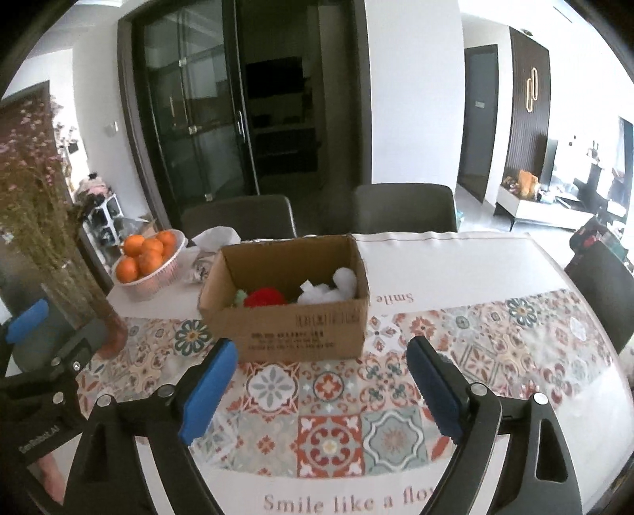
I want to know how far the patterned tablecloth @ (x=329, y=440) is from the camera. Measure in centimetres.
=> 29.0 centimetres.
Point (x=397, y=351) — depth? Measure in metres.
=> 0.397 metres.
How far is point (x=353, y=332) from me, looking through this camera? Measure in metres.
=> 0.338 metres.
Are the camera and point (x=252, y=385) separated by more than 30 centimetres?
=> Yes.
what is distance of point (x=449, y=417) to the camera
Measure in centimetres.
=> 6.8 centimetres.
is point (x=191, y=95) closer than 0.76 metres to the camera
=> No.
